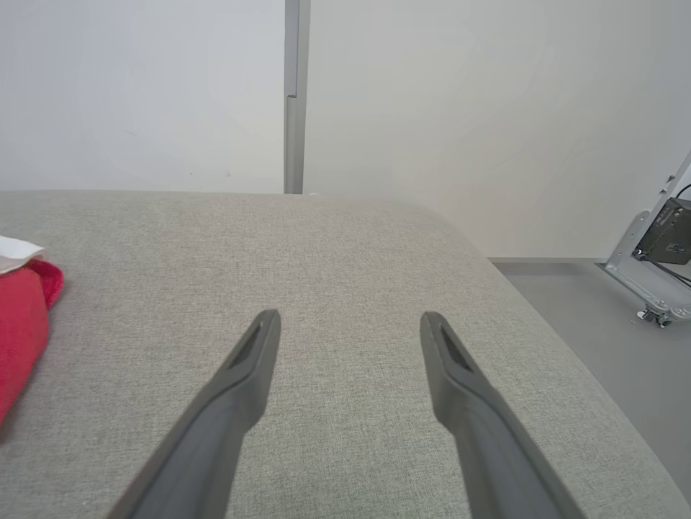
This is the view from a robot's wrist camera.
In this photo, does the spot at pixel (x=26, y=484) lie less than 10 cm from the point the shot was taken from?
no
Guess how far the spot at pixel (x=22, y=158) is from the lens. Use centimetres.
It's about 59.1 cm away.
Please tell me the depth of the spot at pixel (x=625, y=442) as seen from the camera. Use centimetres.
23.1 cm from the camera.
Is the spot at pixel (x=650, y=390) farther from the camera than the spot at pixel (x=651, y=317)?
no
